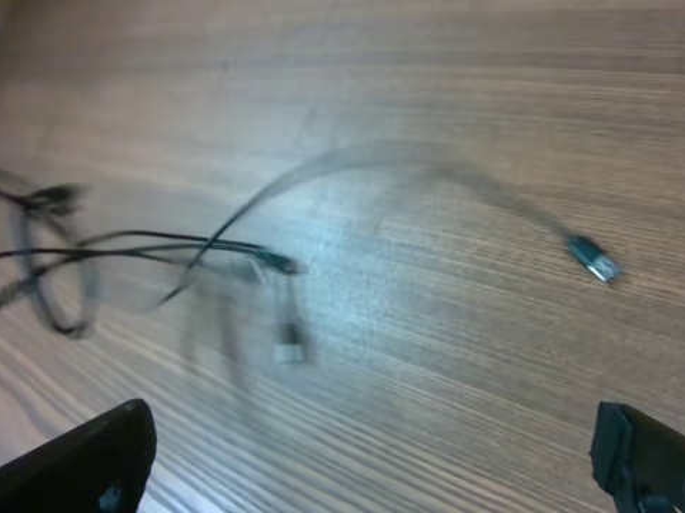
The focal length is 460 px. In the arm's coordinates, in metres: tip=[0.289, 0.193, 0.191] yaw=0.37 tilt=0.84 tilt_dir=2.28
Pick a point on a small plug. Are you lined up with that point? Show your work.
Small plug: at (587, 251)
Where the gripper would land if lowered vertically: (497, 425)
Gap right in the image ≈ 0.062 m
Gap up in the image ≈ 0.101 m
Image right, in the arm's axes = (cos(yaw), sin(yaw)) = (cos(0.37), sin(0.37)) = (0.932, 0.362)
Image up, in the arm's axes = (-sin(yaw), cos(yaw)) = (-0.362, 0.932)
Move = gap right × image right + gap up × image up = 0.062 × (0.932, 0.362) + 0.101 × (-0.362, 0.932) = (0.021, 0.117) m
Target = tip + move = (0.289, 0.193) + (0.021, 0.117) = (0.310, 0.310) m
Distance to move = √(0.021² + 0.117²) = 0.119 m
Lined up (within 0.02 m)? 0.119 ≥ 0.02, so no
